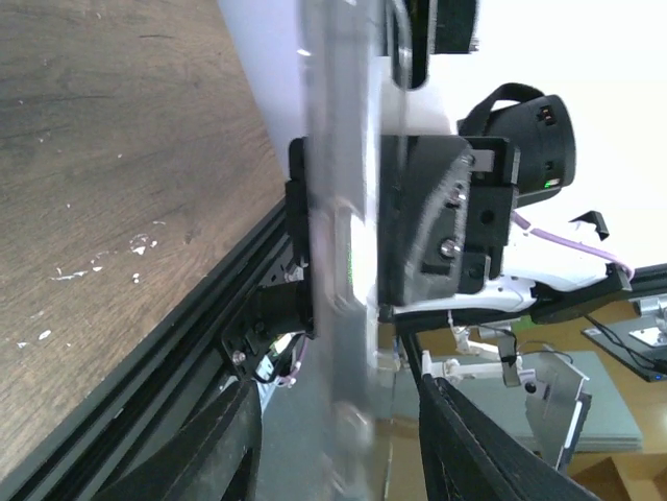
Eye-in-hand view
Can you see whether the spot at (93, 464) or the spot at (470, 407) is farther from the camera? the spot at (93, 464)
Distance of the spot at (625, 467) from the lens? 3185 millimeters
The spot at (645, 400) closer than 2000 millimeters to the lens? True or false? false
